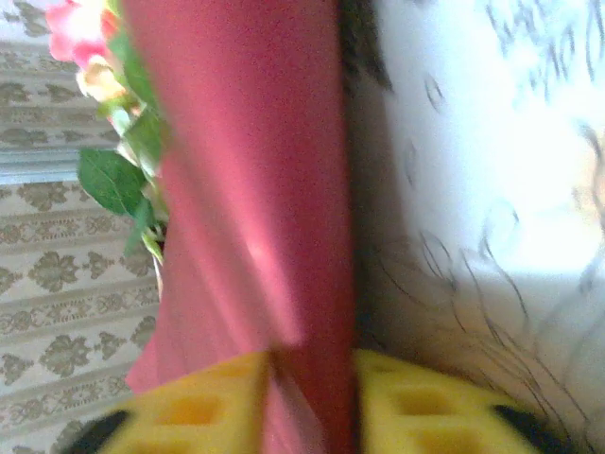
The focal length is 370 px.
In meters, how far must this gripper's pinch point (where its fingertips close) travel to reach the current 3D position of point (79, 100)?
0.52

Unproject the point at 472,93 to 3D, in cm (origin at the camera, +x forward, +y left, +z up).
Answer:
(6.5, -3.0, 2.4)

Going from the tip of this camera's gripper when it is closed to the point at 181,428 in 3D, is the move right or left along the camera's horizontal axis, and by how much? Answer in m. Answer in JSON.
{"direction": "left", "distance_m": 0.021}

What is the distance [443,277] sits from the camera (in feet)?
0.25

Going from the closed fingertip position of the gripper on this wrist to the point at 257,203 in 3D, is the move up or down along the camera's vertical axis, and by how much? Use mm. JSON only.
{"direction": "up", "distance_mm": 41}

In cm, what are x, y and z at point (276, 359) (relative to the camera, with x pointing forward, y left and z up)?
(8.8, 0.7, -3.2)

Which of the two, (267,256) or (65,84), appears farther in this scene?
(65,84)

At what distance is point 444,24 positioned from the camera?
0.220ft

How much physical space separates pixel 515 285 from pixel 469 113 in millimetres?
31

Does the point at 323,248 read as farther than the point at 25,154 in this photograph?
No

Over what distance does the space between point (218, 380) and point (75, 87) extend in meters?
0.50

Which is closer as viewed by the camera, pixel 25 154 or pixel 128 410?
pixel 128 410

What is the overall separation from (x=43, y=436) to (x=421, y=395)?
2.418ft

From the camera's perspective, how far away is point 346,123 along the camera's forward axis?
0.313ft

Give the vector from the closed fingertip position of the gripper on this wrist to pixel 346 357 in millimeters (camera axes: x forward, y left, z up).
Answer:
(-11, -8, 6)

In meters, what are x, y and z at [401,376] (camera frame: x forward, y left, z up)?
(0.074, -0.019, -0.030)

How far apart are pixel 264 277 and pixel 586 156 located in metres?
0.06

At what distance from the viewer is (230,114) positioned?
0.262 ft

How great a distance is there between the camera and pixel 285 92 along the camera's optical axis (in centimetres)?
7.7

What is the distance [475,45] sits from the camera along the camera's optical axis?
0.06 m

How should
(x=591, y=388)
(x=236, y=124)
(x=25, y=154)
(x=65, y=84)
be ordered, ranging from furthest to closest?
(x=25, y=154), (x=65, y=84), (x=236, y=124), (x=591, y=388)

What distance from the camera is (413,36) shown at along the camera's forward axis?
7.3cm

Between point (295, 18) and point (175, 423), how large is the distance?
0.270ft

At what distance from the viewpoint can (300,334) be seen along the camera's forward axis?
0.260 feet

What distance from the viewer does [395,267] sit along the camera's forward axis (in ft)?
0.30

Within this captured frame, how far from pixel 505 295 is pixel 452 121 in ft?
0.11

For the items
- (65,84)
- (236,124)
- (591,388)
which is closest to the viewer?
(591,388)
